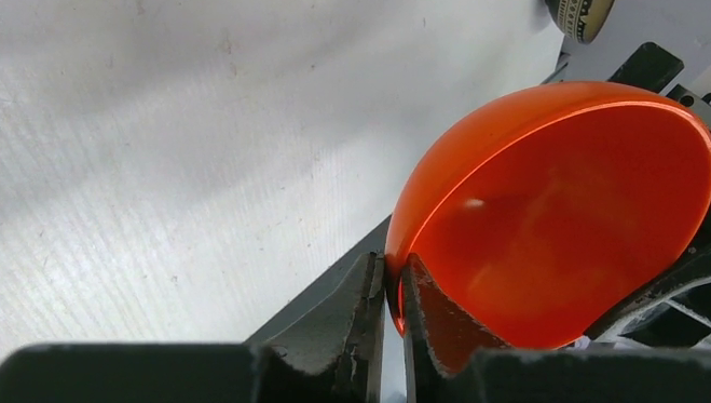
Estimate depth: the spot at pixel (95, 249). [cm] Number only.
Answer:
21.1
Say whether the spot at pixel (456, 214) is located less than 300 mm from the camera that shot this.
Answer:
yep
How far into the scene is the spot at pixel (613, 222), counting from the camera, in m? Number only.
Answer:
0.176
